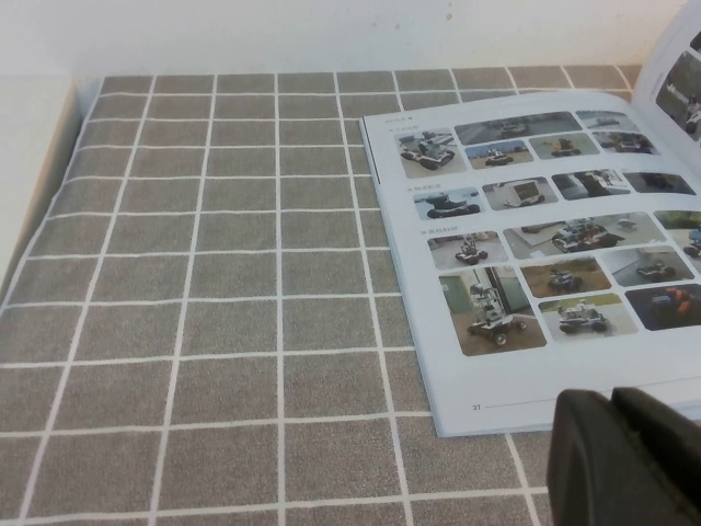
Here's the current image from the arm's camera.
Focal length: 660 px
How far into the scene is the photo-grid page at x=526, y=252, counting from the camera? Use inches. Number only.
14.4

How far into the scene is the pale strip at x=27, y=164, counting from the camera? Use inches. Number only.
17.5

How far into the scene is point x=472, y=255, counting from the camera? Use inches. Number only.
14.4

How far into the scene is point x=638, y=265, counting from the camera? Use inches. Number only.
13.8

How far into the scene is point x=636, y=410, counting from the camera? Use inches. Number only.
3.9

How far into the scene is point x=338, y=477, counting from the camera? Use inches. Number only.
10.4

